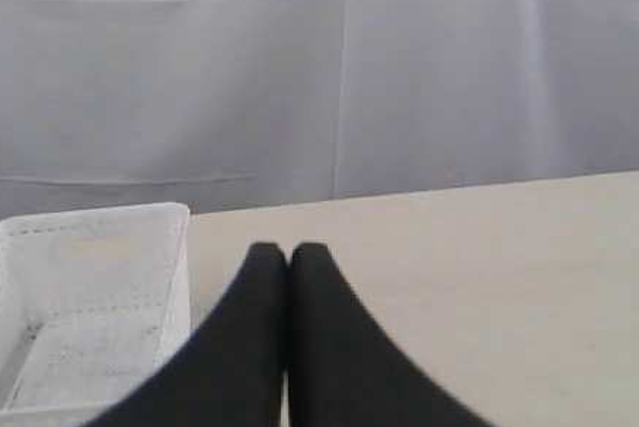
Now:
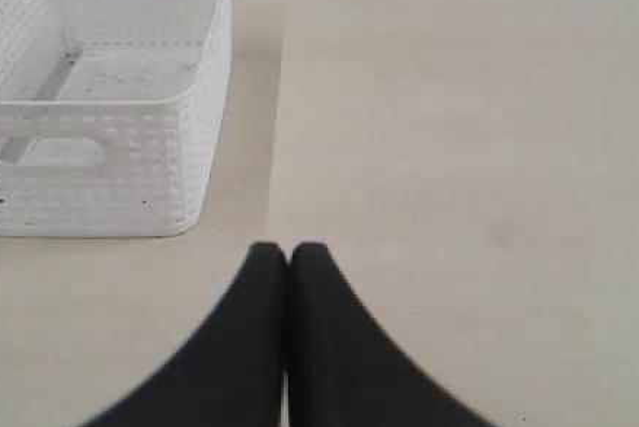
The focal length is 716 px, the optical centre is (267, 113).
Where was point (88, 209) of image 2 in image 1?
out of view
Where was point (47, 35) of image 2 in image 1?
[9, 313]
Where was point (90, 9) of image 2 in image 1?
[52, 281]
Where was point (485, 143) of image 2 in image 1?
hidden
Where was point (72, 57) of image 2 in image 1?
[33, 330]
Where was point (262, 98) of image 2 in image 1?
hidden
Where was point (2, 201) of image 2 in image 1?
out of view
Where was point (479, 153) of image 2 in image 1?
hidden
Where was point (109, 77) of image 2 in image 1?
[71, 350]
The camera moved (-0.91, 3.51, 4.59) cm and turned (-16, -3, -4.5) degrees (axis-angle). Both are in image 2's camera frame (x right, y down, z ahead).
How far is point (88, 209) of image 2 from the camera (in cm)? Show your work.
In image 1: out of view, so can't triangulate
Estimated depth ≈ 36.9 cm
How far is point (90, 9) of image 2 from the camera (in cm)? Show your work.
In image 1: (52, 281)
Lens distortion: small
Without the rotation = (52, 281) rotated by (16, 3, 4.5) degrees = (92, 62)
Parallax in y = 62 − 9 = 53 px
Pixels from centre = 62 − 113 = -51 px
Depth = (focal length × move down − pixels from centre × move ahead) / parallax = (716 × 3.51 − (-51) × 4.59) / 53 = (2513.16 − (-234.09)) / 53 = 2747.25 / 53 = 51.8 cm
